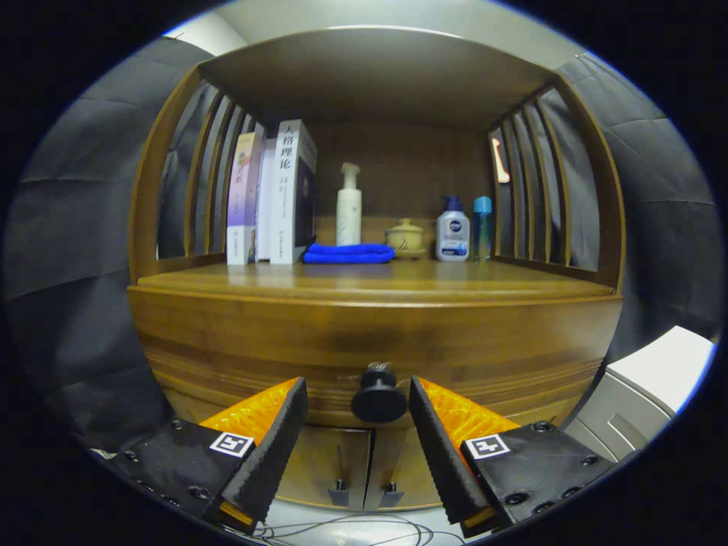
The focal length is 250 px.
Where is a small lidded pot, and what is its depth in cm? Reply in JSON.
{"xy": [406, 237], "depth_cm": 41.1}
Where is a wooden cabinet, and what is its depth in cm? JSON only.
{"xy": [375, 334], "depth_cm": 17.0}
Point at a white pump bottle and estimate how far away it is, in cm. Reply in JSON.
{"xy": [349, 206], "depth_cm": 39.9}
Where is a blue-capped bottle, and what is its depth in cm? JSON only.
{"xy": [482, 226], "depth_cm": 41.6}
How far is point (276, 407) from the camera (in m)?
0.104
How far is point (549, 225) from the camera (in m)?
0.298
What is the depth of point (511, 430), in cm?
6.5
